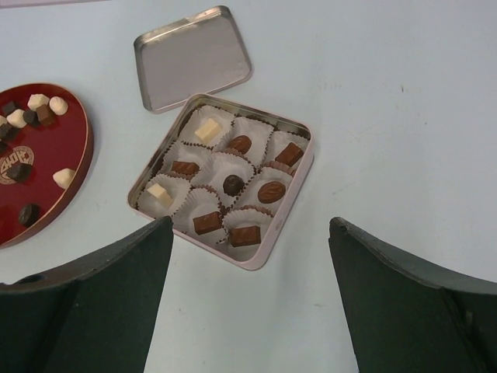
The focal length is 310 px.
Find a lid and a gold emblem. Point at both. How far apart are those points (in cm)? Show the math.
Lid: at (196, 54), depth: about 52.2 cm
Gold emblem: at (23, 155), depth: about 50.3 cm
Gap in the image plane: about 33.5 cm
Depth gap = 52.2 - 50.3 = 1.9 cm
Distance = sqrt(gap in the image plane^2 + depth gap^2) = sqrt(33.5^2 + 1.9^2) = 33.6 cm
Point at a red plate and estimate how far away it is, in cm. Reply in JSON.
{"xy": [60, 145], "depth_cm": 49.5}
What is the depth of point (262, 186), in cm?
37.9
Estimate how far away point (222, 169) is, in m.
0.40
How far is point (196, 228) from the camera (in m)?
0.38
